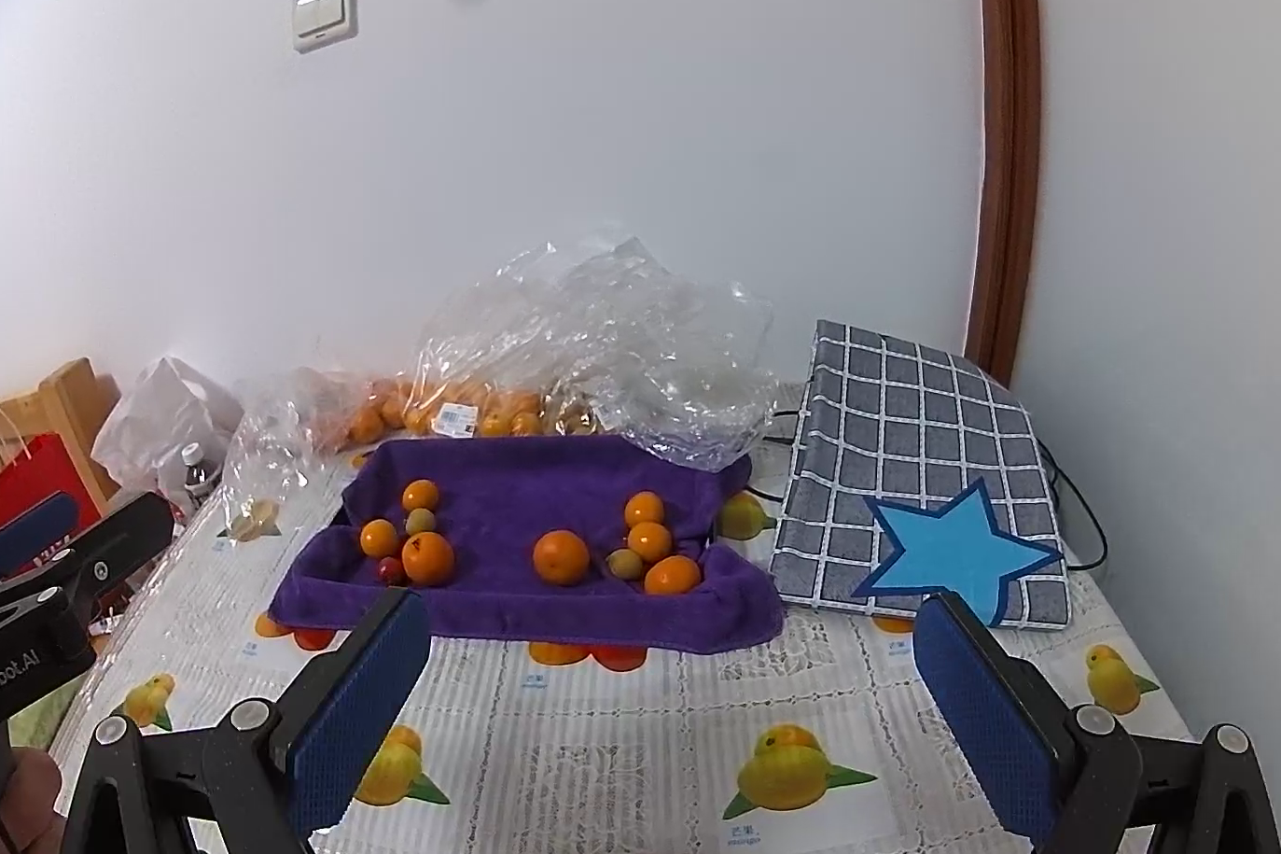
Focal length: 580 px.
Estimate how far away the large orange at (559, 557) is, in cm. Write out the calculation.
Physical size ~ 4.3 cm
Opposite edges: (532, 557), (589, 557)
Size in the image = 589 - 532 = 57 px
Distance from the camera = focal length * physical size / size in the image = 580 * 4.3 / 57 = 43.8 cm
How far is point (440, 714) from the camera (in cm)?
32.1
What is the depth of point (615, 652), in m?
0.371
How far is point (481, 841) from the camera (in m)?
0.245
